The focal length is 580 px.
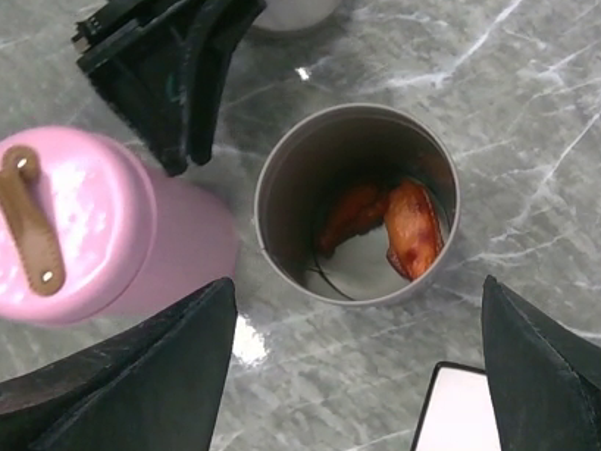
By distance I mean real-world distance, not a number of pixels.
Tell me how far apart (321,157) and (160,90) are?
0.341 ft

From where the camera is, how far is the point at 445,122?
440 millimetres

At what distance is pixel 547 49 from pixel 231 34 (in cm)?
24.2

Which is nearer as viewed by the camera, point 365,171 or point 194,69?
point 194,69

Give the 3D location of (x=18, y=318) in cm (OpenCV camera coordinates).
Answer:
(-14.2, 4.7, 31.2)

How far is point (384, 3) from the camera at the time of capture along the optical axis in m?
0.465

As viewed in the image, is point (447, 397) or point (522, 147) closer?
point (447, 397)

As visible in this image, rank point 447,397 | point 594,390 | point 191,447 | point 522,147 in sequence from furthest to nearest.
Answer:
point 522,147, point 447,397, point 191,447, point 594,390

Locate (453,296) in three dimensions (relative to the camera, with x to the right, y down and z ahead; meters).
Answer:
(0.114, 0.053, 0.422)

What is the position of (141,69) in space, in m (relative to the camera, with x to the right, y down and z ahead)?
(-0.093, -0.093, 0.356)

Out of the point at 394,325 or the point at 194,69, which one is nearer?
the point at 194,69

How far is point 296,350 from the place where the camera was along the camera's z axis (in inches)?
17.44

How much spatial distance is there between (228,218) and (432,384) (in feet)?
0.655

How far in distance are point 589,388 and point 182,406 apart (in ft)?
0.242

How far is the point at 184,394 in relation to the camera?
11.4 cm

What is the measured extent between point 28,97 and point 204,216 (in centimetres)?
22.8

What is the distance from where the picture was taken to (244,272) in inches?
18.13

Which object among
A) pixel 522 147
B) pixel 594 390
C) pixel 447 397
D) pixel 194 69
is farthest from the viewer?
pixel 522 147

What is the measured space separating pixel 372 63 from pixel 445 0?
7.9cm

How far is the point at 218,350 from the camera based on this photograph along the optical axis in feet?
0.451

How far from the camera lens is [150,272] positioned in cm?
34.0

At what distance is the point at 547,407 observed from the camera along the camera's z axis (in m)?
0.085

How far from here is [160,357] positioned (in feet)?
0.340
